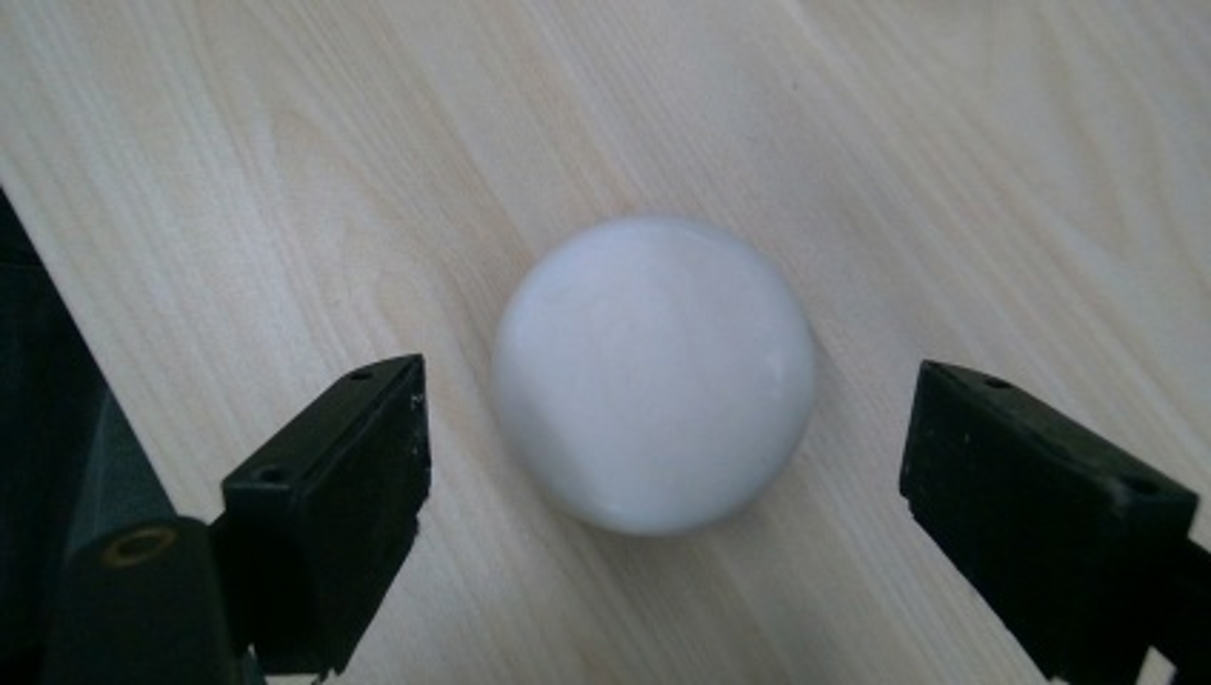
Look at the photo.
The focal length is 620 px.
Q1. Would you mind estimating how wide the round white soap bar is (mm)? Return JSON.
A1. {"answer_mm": 62}

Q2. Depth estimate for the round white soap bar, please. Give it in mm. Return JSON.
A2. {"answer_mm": 120}

